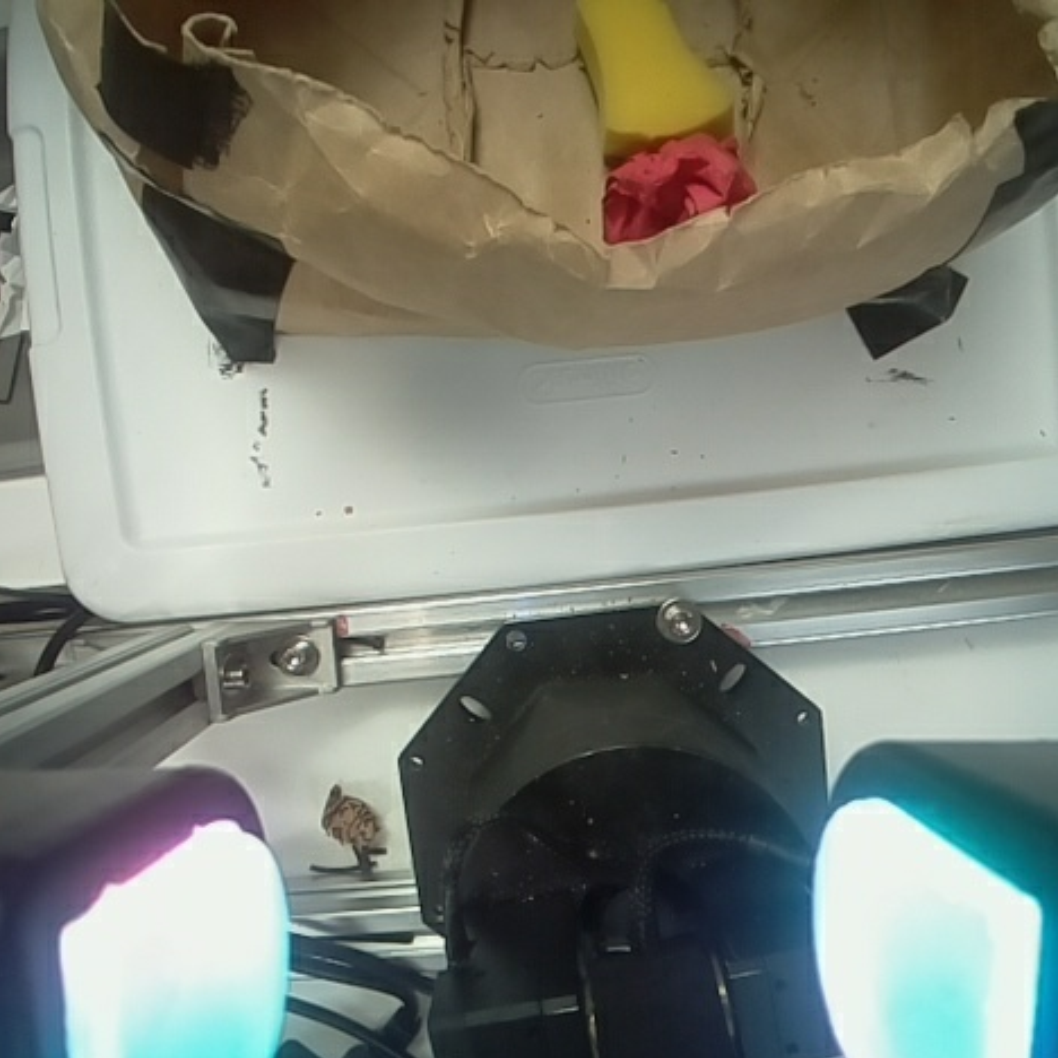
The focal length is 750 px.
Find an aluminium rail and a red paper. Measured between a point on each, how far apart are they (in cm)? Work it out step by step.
Aluminium rail: pixel (781, 600), depth ≈ 28.5 cm
Red paper: pixel (672, 184), depth ≈ 22.5 cm
Offset in the image plane ≈ 14.1 cm
Depth offset = 28.5 - 22.5 = 6.0 cm
Total distance = sqrt(offset in the image plane^2 + depth offset^2) = sqrt(14.1^2 + 6.0^2) = 15.3 cm
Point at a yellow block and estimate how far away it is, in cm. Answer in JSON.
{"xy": [649, 71], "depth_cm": 23.7}
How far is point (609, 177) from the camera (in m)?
0.25
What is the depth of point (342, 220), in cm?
15.7
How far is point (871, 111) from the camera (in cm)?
25.5
